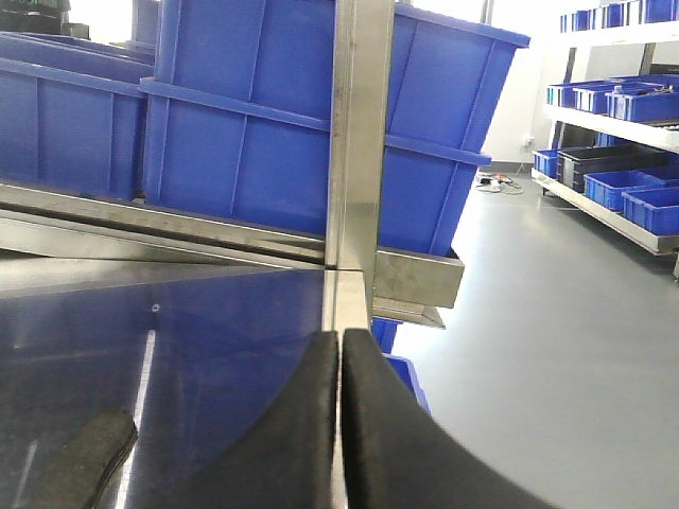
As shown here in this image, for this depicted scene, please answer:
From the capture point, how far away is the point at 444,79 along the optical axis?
0.690 metres

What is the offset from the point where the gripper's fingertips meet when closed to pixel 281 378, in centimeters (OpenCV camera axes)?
(-4.9, 8.5, 31.6)

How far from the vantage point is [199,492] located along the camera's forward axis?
6.1cm

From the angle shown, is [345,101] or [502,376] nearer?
[345,101]

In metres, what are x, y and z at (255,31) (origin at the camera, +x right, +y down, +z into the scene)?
(-0.108, -0.263, 0.664)

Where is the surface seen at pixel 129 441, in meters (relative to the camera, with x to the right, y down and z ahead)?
(-0.139, 0.134, 0.351)

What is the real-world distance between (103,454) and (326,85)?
0.507 meters

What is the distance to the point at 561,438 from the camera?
5.340 ft

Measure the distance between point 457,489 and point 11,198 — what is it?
750mm

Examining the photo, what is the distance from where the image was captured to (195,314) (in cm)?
53.3

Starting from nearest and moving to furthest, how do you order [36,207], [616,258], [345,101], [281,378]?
[281,378] < [345,101] < [36,207] < [616,258]

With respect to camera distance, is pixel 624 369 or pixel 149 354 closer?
pixel 149 354

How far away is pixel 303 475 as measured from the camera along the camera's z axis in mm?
65

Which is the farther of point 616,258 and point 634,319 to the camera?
point 616,258

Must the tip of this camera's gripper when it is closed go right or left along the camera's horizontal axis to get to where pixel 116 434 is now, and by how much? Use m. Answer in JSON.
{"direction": "left", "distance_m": 0.146}

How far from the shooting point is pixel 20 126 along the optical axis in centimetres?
73.5

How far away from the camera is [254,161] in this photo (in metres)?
0.717

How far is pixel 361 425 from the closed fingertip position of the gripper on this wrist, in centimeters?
3.6

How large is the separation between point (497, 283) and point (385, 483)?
2.750m

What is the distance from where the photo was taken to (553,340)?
2.186 meters

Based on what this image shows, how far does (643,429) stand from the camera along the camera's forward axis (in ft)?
5.541

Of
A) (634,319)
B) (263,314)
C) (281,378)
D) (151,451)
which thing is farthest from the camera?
(634,319)

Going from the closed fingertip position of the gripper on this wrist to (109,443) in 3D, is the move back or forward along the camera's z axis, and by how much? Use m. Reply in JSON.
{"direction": "forward", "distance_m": 0.217}

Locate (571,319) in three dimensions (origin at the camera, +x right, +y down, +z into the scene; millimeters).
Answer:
(1031, 359, 2377)

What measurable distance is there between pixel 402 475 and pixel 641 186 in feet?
12.326

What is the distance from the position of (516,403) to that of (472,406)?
15.7 centimetres

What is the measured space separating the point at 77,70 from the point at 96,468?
2.556 ft
